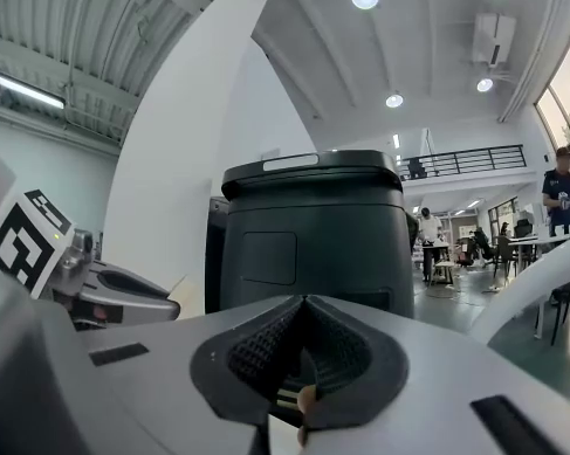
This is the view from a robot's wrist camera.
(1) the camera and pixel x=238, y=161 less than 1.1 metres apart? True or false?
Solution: false
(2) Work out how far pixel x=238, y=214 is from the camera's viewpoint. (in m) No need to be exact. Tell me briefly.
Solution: About 0.5 metres.
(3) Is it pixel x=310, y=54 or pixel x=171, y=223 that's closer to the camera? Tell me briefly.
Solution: Pretty sure it's pixel x=171, y=223.
